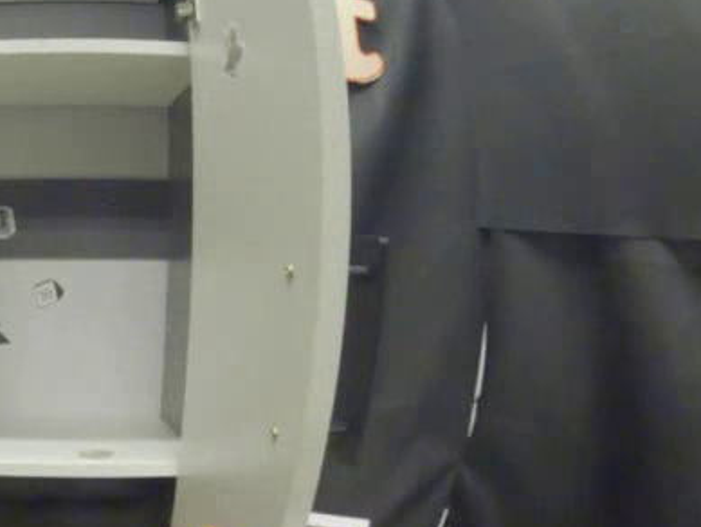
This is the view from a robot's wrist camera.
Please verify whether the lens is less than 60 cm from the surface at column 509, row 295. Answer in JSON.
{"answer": false}
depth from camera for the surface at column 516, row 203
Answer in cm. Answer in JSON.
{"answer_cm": 121}
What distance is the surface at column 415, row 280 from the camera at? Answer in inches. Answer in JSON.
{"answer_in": 48}
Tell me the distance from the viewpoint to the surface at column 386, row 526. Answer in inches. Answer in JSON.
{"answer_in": 50}
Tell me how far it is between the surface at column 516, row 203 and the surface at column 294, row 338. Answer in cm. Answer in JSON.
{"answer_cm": 104}
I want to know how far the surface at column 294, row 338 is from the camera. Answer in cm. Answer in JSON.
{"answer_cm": 27}
